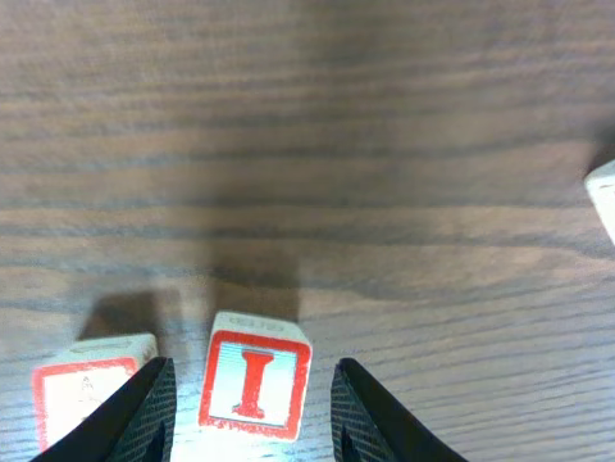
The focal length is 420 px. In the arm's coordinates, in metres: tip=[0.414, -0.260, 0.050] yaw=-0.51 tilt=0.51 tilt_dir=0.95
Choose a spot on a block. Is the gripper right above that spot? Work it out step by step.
Block: pixel (260, 350)
Spot straight below the gripper: (242, 352)
Error right in the picture ~ 0.005 m
Error up in the picture ~ 0.001 m
Picture right, in the arm's axes = (cos(yaw), sin(yaw)) = (cos(-0.51), sin(-0.51)) = (0.873, -0.488)
Picture up, in the arm's axes = (-sin(yaw), cos(yaw)) = (0.488, 0.873)
Move = error right * picture right + error up * picture up = 0.005 * (0.873, -0.488) + 0.001 * (0.488, 0.873) = (0.005, -0.002) m
Goal = tip + move = (0.414, -0.260) + (0.005, -0.002) = (0.419, -0.262) m
Length of the move = sqrt(0.005**2 + (-0.002)**2) = 0.005 m
Lined up (within 0.02 m)? 0.005 < 0.02, so yes
